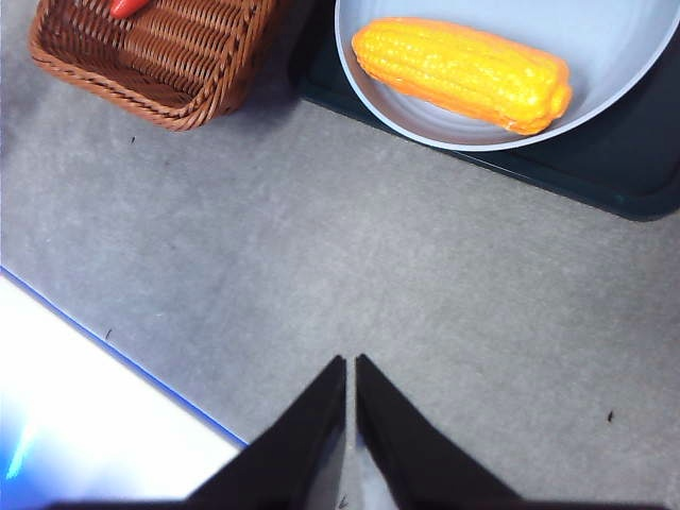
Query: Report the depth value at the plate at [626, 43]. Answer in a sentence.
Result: Looking through the camera, the plate at [626, 43] is about 26.9 centimeters away.
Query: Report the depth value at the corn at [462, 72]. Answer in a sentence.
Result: Looking through the camera, the corn at [462, 72] is about 26.3 centimeters away.
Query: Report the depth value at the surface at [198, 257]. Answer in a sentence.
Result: Looking through the camera, the surface at [198, 257] is about 35.7 centimeters away.
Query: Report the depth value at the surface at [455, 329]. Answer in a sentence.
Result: Looking through the camera, the surface at [455, 329] is about 28.8 centimeters away.
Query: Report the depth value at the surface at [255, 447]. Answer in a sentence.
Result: Looking through the camera, the surface at [255, 447] is about 7.8 centimeters away.
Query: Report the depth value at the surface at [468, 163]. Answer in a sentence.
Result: Looking through the camera, the surface at [468, 163] is about 30.1 centimeters away.
